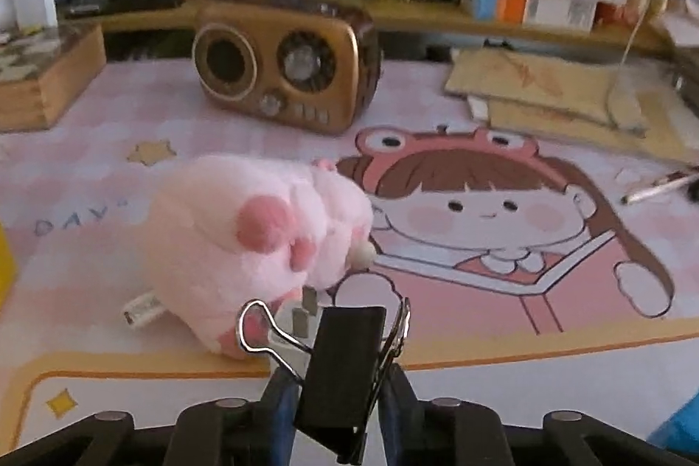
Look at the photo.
If the gripper traveled in a straight line from the camera to each object, which trip would be longer, the pink plush pig or the binder clip?
A) the binder clip
B) the pink plush pig
Answer:
B)
If the wrist rolled 180 degrees so the camera is upside down, would the binder clip show up to the left or right of the pink plush pig?
A) left
B) right
Answer:
A)
Seen from the camera, does reaching the binder clip from its left put the hand between the pink plush pig and the binder clip?
A) yes
B) no
Answer:
A)
Would the binder clip need a longer hook than the pink plush pig to pull it in to the camera?
A) no
B) yes
Answer:
A)
